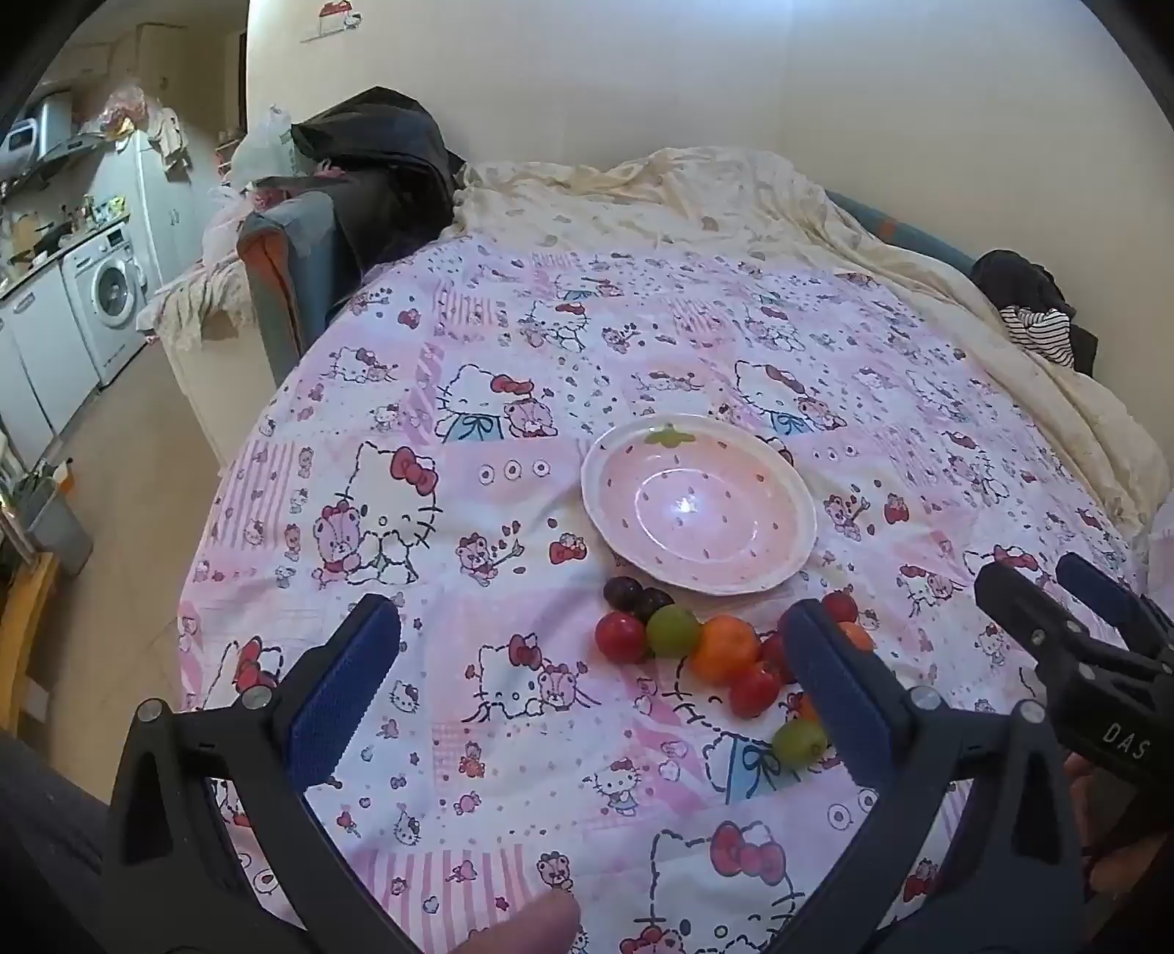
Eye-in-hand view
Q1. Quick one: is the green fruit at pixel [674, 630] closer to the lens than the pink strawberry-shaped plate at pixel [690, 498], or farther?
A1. Closer

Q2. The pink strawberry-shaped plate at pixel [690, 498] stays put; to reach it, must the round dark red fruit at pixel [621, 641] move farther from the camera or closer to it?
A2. Farther

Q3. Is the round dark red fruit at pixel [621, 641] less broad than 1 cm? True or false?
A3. False

